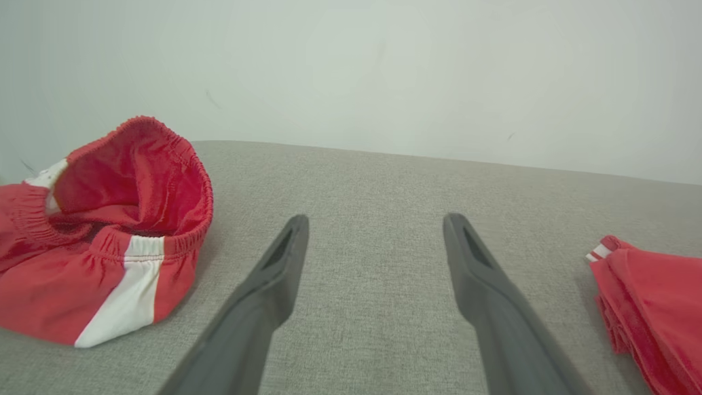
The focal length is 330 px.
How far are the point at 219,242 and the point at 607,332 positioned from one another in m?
0.312

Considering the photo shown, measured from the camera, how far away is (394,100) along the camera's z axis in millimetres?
628

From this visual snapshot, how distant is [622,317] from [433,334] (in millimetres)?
131

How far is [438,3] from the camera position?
54.9cm

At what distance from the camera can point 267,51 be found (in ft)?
1.990

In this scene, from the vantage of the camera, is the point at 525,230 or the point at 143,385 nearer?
the point at 143,385

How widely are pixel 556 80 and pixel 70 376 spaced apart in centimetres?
74.1

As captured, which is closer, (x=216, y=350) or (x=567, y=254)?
(x=216, y=350)

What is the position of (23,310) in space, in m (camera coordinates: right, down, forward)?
(-0.197, 0.068, 0.196)

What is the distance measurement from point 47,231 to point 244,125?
489mm

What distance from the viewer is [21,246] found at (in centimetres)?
21.4

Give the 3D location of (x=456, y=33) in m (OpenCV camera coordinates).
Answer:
(0.180, -0.280, 0.567)

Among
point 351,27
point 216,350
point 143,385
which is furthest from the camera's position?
point 351,27

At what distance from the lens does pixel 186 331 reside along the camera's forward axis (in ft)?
0.714

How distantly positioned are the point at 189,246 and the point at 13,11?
0.728 metres

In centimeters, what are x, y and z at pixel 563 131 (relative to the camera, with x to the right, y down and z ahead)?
(41.6, -13.0, 62.5)

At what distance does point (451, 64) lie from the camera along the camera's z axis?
1.937 ft

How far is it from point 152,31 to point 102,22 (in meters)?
0.091

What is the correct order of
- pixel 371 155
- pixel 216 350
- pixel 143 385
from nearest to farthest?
1. pixel 216 350
2. pixel 143 385
3. pixel 371 155

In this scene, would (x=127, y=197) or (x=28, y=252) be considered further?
(x=127, y=197)

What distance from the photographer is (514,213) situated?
342 millimetres

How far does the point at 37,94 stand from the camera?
67.7 centimetres

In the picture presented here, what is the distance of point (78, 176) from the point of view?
0.794 ft
